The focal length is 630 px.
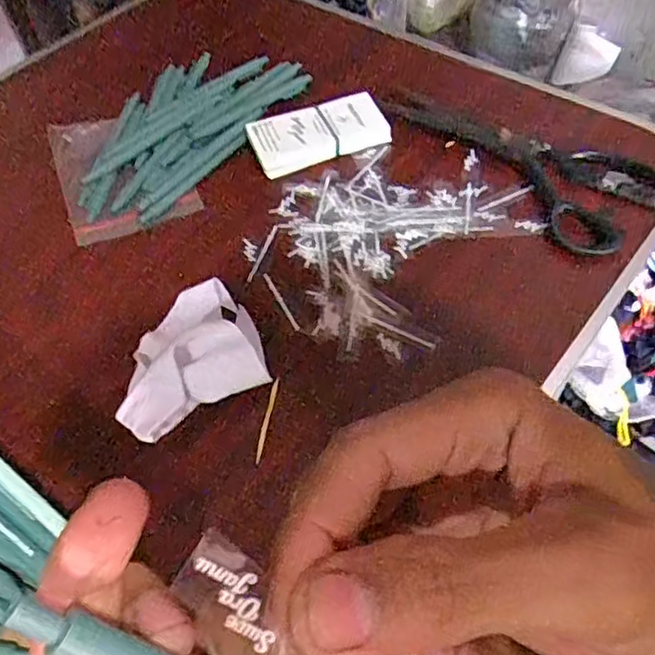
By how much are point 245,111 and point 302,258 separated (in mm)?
165

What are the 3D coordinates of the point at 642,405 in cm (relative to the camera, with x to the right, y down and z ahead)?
(53.2, 13.2, 106.8)

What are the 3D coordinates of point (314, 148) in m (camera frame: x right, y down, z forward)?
(-0.011, -0.145, 0.514)

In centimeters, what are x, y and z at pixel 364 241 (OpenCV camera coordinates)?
(2.7, -6.3, 46.5)

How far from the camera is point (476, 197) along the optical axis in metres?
0.488

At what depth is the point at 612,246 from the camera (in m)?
0.455

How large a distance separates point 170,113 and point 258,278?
19.5cm

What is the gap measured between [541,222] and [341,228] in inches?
5.78

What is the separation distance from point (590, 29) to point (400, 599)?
50.63 inches

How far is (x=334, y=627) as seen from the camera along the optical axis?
13.0 cm

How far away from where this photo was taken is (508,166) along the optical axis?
1.607 ft

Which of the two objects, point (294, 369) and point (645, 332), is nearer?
point (294, 369)

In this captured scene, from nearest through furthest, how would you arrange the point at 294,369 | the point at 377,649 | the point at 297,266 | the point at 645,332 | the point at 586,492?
1. the point at 377,649
2. the point at 586,492
3. the point at 294,369
4. the point at 297,266
5. the point at 645,332

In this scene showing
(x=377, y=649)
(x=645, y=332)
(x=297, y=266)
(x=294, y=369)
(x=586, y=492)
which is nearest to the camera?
(x=377, y=649)

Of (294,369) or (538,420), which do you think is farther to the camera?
(294,369)

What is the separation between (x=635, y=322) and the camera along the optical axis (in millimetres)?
1015

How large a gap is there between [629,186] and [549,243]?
0.249 ft

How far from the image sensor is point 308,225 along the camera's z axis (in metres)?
0.478

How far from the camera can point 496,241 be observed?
0.460 metres

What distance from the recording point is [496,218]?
0.470m

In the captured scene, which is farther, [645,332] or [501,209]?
[645,332]

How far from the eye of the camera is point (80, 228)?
19.18 inches

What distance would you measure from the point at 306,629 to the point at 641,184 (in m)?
0.438
